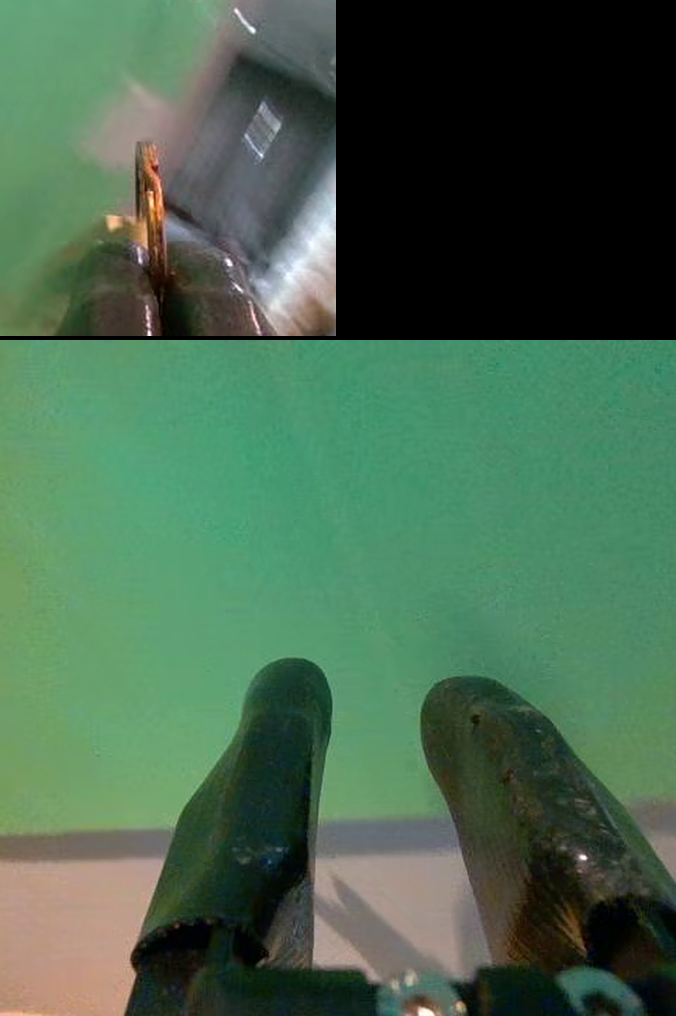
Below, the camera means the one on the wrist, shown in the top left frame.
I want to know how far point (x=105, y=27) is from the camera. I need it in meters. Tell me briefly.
Point (x=105, y=27) appears at a camera distance of 0.231 meters.

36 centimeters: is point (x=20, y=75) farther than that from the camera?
No

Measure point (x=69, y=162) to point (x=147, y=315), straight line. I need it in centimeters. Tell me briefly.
The Euclidean distance from point (x=69, y=162) to point (x=147, y=315) measures 18.2 centimeters.

